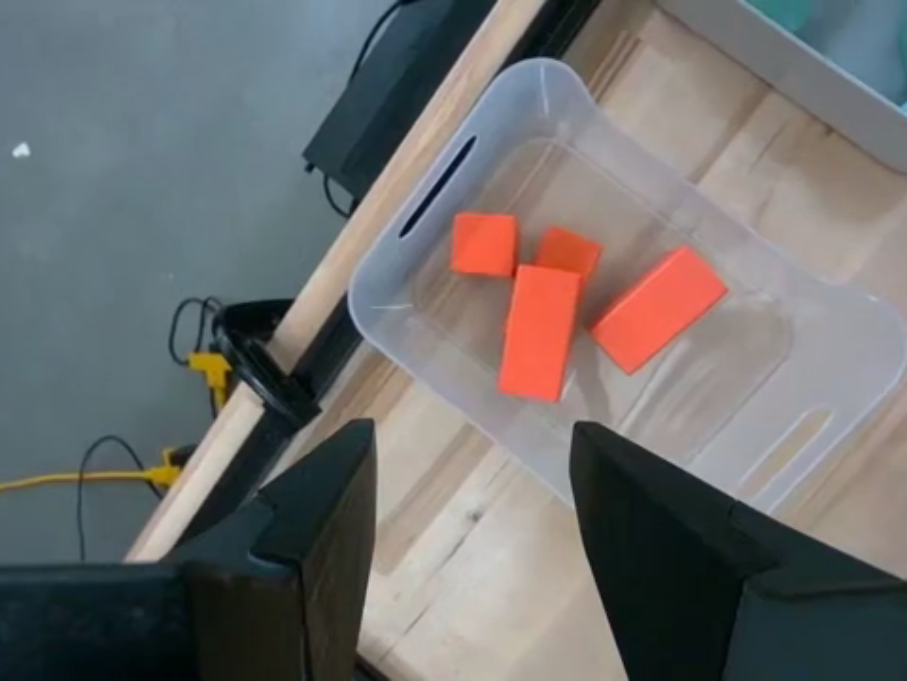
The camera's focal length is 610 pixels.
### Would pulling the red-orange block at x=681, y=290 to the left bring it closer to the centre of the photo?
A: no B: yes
B

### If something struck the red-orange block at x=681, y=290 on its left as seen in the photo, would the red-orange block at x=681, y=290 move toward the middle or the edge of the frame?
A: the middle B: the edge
B

